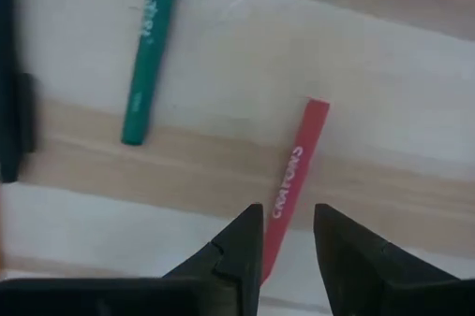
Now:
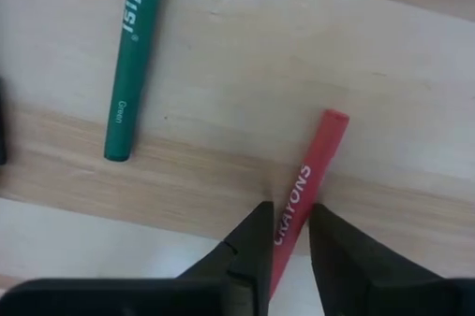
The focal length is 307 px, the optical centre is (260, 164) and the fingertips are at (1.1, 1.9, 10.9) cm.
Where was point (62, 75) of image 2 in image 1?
[87, 74]
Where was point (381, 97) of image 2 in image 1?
[355, 88]
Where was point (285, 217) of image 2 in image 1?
[282, 192]
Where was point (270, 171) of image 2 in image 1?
[265, 153]
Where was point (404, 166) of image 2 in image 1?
[382, 147]
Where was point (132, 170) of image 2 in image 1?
[145, 155]
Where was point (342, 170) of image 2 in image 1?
[327, 151]
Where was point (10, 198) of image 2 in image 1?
[35, 183]
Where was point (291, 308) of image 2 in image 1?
[291, 280]
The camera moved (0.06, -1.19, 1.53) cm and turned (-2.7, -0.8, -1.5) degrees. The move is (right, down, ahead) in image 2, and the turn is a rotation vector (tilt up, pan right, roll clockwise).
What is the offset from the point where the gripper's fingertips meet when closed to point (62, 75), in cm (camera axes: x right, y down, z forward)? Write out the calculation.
Match in image 1: (87, 74)
Lens distortion: small
Corrected for the turn = (87, 74) rotated by (2.7, 0.8, 1.5) degrees = (93, 54)
Parallax in x = 93 − 62 = 31 px
Pixels from centre = 93 − 260 = -167 px
Depth = (focal length × move right − pixels from centre × move ahead) / parallax = (307 × 0.06 − (-167) × 1.53) / 31 = (18.42 − (-255.51)) / 31 = 273.93 / 31 = 8.8 cm
Right of the camera = (x − centre x) × depth / focal length = (62 − 260) × 8.8 / 307 = -5.7 cm
Down from the camera = (y − centre y) × depth / focal length = (75 − 164) × 8.8 / 307 = -2.6 cm
Offset = (right, down, depth) − fingertips = (-5.7, -2.6, 8.8) − (1.1, 1.9, 10.9) = (-6.8, -4.5, -2.1) cm
Would the fingertips close on that exact spot? no
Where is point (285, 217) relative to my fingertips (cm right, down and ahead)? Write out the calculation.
Match in image 1: (282, 192)
Lens distortion: small
Corrected for the turn = (282, 192) rotated by (2.7, 0.8, 1.5) degrees = (286, 178)
Parallax in y = 178 − 217 = -39 px
Pixels from centre = 178 − 164 = 14 px
Depth = (focal length × move down − pixels from centre × move ahead) / parallax = (307 × (-1.19) − 14 × 1.53) / (-39) = (-365.33 − 21.42) / (-39) = -386.75 / (-39) = 9.9 cm
Right of the camera = (x − centre x) × depth / focal length = (285 − 260) × 9.9 / 307 = 0.8 cm
Down from the camera = (y − centre y) × depth / focal length = (217 − 164) × 9.9 / 307 = 1.7 cm
Offset = (right, down, depth) − fingertips = (0.8, 1.7, 9.9) − (1.1, 1.9, 10.9) = (-0.3, -0.2, -1.0) cm
Would the fingertips close on that exact spot? yes
